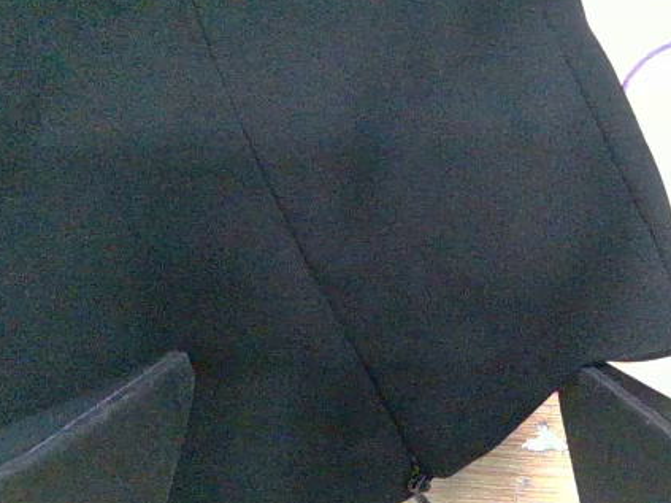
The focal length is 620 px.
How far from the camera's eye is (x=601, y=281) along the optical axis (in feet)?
0.503

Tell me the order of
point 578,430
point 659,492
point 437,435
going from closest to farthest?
1. point 659,492
2. point 578,430
3. point 437,435

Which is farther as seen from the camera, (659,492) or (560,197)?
(560,197)

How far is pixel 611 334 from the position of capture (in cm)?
15.0

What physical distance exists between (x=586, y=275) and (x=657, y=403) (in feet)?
0.190

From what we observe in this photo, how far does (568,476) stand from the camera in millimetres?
159

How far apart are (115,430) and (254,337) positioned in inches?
2.20

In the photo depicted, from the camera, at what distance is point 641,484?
9.5cm

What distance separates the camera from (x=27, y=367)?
0.161 metres

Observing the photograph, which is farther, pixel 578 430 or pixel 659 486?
pixel 578 430

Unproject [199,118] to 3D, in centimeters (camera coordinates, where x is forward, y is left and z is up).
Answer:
(17.2, 3.7, 3.6)

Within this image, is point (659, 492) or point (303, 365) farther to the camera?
point (303, 365)

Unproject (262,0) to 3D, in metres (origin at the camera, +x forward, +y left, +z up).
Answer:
(0.182, 0.020, 0.070)

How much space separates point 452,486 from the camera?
16.4cm

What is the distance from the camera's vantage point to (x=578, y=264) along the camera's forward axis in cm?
15.5

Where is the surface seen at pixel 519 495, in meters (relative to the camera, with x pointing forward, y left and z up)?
(0.160, -0.050, -0.066)

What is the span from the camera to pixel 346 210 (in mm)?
163

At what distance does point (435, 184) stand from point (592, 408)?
0.232ft

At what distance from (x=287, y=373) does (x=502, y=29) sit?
4.37 inches

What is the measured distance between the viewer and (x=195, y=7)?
7.22 inches

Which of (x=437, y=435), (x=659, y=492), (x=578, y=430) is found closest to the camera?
(x=659, y=492)

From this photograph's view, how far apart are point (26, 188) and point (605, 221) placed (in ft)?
0.499

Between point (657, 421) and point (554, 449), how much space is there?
0.247 ft
